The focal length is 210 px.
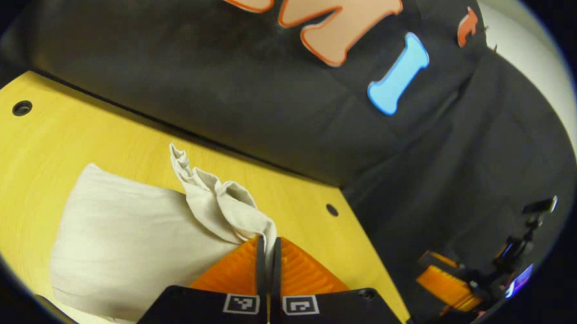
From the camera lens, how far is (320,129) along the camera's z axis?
371mm

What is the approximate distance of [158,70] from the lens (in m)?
0.276

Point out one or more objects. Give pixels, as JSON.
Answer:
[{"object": "twisted peak", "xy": [212, 194]}, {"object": "yellow wooden table", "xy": [21, 162]}, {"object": "cream trousers", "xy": [131, 239]}]

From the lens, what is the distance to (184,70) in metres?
0.287

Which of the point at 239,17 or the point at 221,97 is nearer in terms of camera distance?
the point at 239,17

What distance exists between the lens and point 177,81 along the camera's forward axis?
29.8 centimetres

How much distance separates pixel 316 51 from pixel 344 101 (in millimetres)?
109

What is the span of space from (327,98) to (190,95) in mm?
240

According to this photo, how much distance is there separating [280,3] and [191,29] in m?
0.145

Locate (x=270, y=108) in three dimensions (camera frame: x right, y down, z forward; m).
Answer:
(-0.029, -0.100, 0.329)

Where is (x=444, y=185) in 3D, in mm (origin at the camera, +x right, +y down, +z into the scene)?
(426, 77, 444)

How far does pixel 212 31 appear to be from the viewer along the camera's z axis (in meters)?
0.241

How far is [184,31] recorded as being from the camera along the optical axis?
0.763 ft

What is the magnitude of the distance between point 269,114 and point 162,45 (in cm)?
23.3

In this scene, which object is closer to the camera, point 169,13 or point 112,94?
point 169,13

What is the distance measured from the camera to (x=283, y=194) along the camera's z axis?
0.365 metres

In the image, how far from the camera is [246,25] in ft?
0.777
